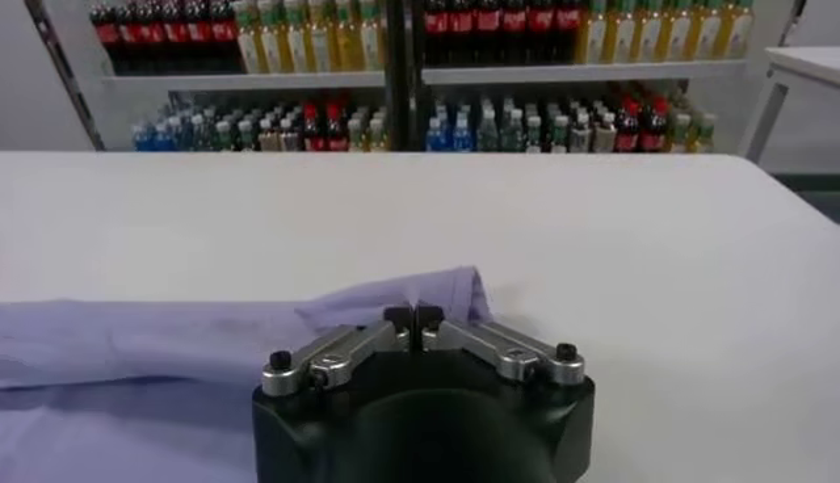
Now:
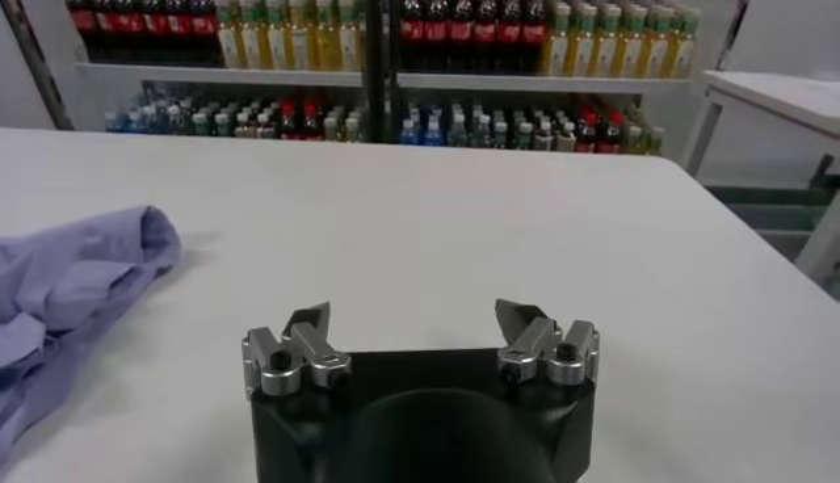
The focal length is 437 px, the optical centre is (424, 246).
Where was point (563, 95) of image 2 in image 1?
[601, 83]
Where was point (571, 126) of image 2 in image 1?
[611, 117]
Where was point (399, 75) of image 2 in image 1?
[424, 71]
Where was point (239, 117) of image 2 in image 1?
[262, 123]
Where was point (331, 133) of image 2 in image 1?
[355, 135]
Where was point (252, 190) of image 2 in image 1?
[258, 213]
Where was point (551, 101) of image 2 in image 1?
[589, 91]
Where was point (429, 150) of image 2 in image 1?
[457, 157]
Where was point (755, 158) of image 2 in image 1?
[819, 141]
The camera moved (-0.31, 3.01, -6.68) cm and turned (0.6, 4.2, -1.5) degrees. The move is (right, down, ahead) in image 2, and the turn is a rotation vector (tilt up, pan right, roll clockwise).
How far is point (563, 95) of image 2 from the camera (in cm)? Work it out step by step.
Same point in image 1: (601, 83)
Lens distortion: small
With the camera's turn undone = (601, 83) rotated by (-0.6, -4.2, 1.5) degrees = (568, 97)
Shift in x = 568 - 563 = 5 px, too small to triangulate
Depth ≈ 156.9 cm
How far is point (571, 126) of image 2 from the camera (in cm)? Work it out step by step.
Same point in image 1: (611, 117)
Lens distortion: small
With the camera's turn undone = (611, 117) rotated by (-0.6, -4.2, 1.5) degrees = (577, 130)
Shift in x = 577 - 571 = 6 px, too small to triangulate
Depth ≈ 140.1 cm
